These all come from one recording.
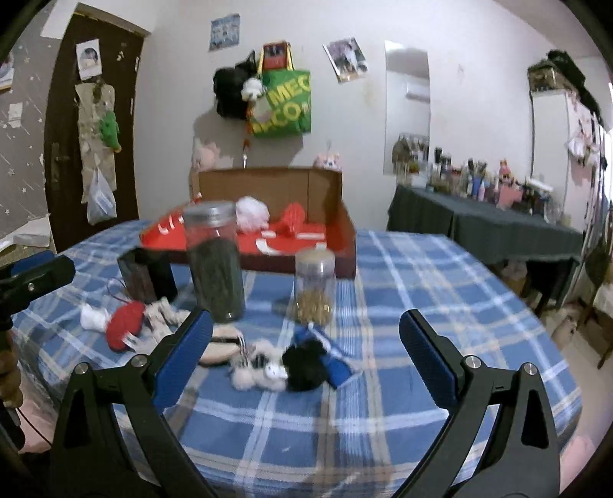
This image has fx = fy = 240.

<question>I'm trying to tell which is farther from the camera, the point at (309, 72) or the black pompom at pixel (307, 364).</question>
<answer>the point at (309, 72)</answer>
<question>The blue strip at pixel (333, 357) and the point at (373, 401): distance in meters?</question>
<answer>0.054 m</answer>
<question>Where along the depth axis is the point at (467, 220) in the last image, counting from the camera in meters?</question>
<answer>0.700 m</answer>
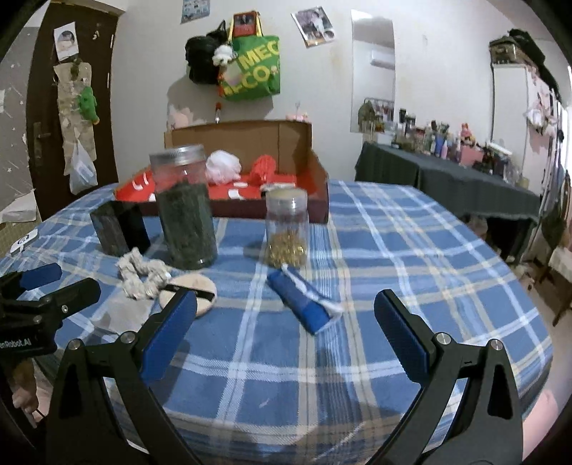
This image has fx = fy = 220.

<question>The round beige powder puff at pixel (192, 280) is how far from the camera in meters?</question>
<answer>0.194 m</answer>
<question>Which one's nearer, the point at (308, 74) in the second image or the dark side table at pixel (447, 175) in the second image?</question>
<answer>the dark side table at pixel (447, 175) in the second image</answer>
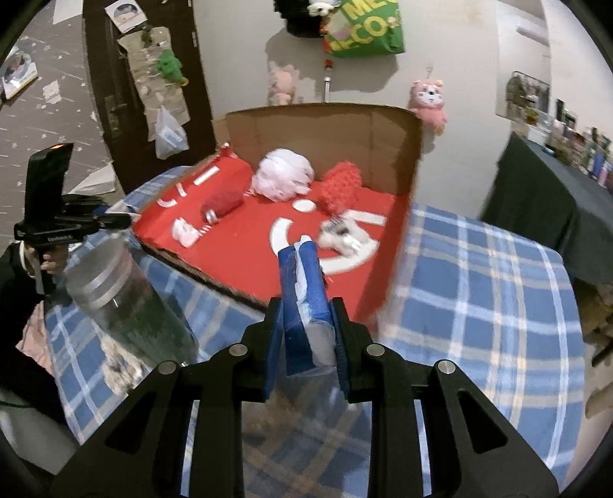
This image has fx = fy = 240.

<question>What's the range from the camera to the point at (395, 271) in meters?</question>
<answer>0.152 m</answer>
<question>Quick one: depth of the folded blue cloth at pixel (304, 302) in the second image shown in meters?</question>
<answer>0.173 m</answer>
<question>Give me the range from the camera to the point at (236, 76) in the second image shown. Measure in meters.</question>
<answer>0.951 m</answer>
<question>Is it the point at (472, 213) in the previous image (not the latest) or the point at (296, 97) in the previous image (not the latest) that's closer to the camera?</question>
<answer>the point at (472, 213) in the previous image (not the latest)</answer>
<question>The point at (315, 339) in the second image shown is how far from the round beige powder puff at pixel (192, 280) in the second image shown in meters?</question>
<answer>0.125 m</answer>
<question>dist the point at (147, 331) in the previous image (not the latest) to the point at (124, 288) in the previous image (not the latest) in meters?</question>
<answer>0.149 m</answer>
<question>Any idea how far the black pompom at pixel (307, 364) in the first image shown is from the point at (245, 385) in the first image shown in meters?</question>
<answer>0.055 m</answer>
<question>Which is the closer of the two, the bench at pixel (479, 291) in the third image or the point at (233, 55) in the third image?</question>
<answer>the bench at pixel (479, 291) in the third image</answer>
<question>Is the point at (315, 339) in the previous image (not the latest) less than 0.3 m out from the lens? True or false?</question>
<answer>true</answer>
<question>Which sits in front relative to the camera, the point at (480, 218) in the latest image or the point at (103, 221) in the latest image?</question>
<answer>the point at (103, 221) in the latest image</answer>
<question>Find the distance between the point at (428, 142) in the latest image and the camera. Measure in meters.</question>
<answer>0.963 m</answer>
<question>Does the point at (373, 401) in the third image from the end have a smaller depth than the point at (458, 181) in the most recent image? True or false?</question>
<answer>true</answer>
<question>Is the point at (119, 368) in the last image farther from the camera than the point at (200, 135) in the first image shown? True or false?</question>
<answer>false</answer>
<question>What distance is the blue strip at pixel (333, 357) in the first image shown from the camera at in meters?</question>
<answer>0.190 m</answer>
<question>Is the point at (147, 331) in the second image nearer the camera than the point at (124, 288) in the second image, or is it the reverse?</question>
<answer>the point at (147, 331) in the second image</answer>
